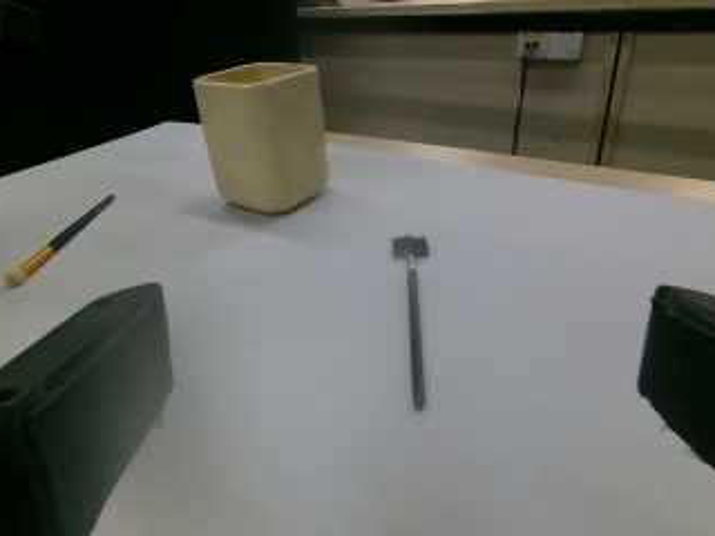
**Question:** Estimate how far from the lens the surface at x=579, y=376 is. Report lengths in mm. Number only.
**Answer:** 234

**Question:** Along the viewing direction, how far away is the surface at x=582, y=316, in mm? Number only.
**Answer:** 272

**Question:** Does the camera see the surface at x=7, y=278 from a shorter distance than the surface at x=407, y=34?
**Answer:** yes

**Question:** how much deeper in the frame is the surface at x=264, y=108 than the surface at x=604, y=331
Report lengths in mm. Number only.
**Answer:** 105

